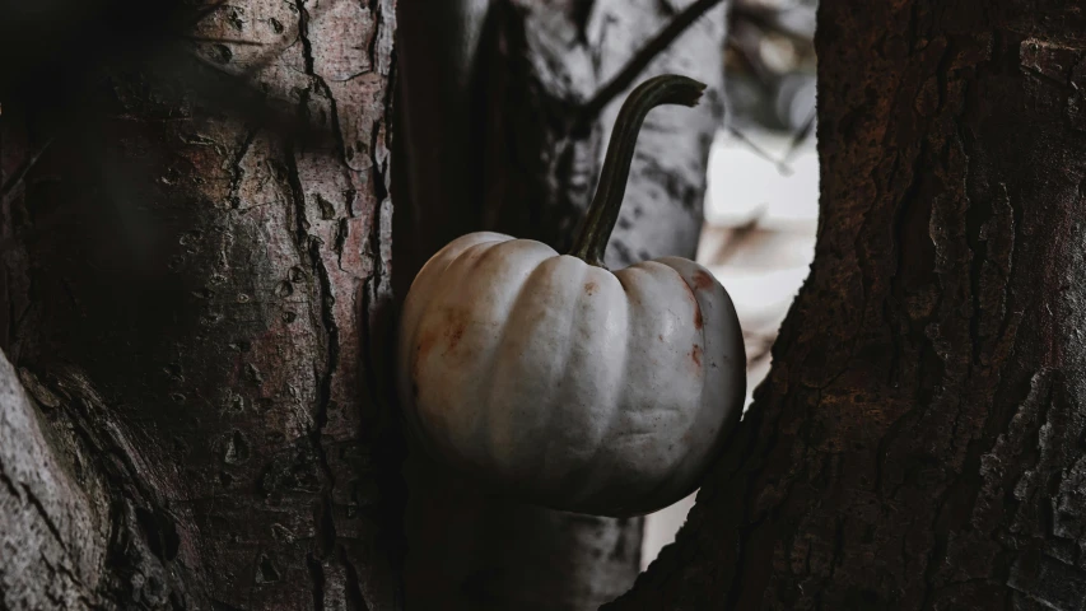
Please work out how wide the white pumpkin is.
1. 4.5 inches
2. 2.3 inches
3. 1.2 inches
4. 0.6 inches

1

